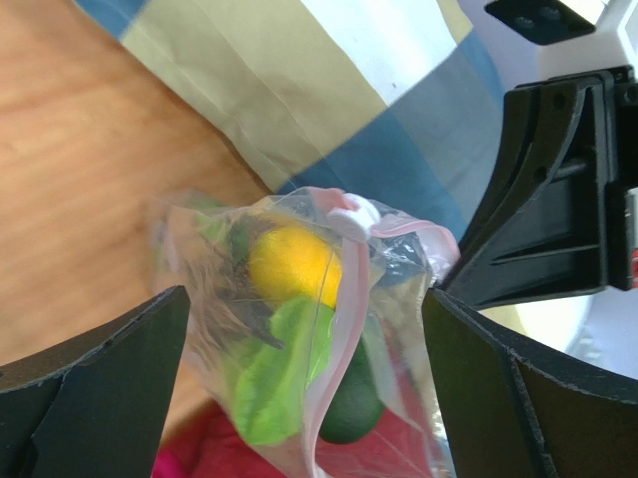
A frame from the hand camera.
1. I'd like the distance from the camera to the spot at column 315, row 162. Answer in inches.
16.0 inches
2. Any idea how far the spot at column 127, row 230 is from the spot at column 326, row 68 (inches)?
9.2 inches
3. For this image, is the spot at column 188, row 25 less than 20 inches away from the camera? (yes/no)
yes
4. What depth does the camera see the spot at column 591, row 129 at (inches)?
7.5 inches
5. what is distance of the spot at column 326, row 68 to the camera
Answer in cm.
37.8 centimetres
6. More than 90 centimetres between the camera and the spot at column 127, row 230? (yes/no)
no
